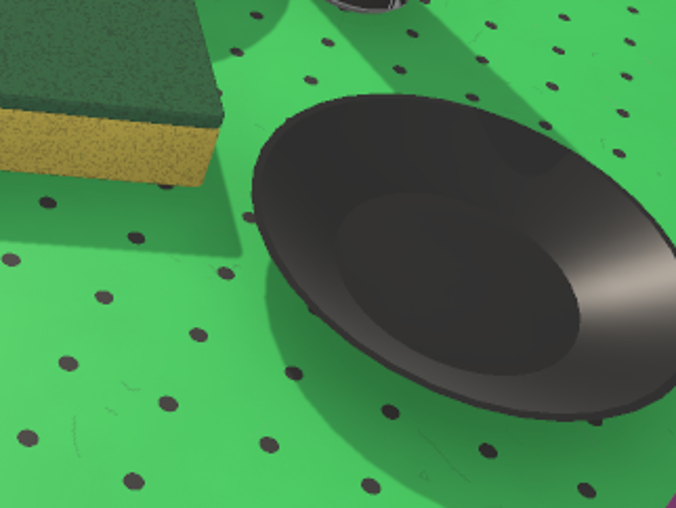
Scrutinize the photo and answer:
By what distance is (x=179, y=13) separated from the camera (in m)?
0.508

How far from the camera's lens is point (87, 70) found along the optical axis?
0.466 meters

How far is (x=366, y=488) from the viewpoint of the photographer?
1.367ft

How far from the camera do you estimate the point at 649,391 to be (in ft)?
1.481
